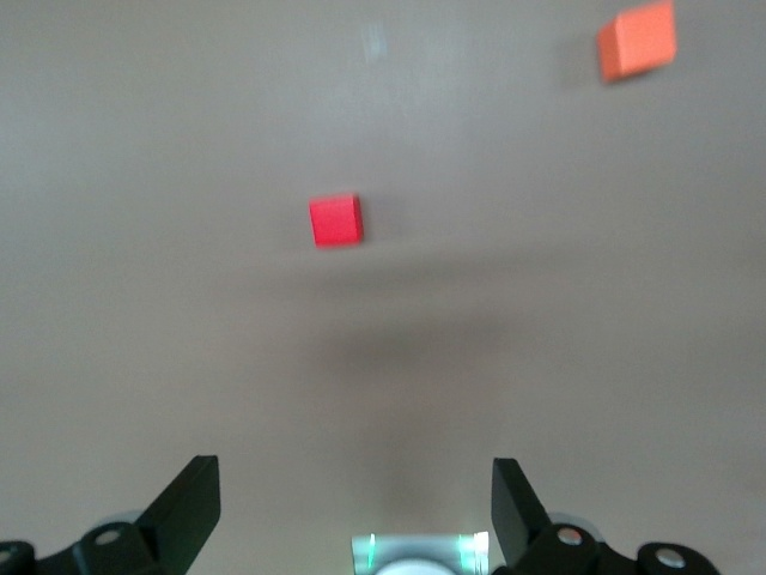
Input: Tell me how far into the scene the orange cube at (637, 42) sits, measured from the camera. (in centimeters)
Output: around 43.4cm
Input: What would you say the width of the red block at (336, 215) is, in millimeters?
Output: around 52mm
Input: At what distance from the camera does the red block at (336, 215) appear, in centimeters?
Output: around 49.1cm
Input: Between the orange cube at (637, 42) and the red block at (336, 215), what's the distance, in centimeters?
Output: around 33.3cm
